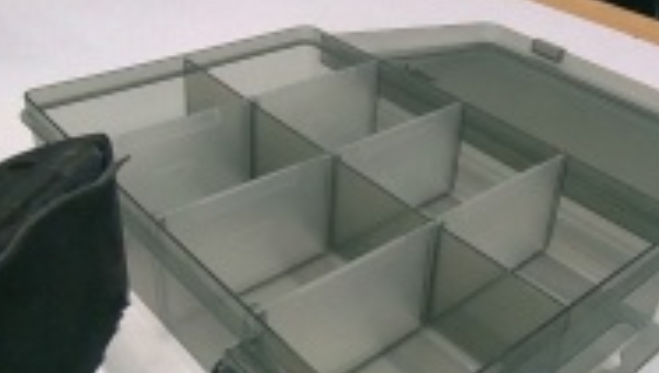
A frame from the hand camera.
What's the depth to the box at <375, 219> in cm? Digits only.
24.6
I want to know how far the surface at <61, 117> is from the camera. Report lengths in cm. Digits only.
29.2
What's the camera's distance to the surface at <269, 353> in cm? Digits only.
18.5
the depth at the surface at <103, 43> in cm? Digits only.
42.5
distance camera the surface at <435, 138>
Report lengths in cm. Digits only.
28.4
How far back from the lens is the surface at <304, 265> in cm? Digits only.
26.7
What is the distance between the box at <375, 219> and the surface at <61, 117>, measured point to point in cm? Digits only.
12.7
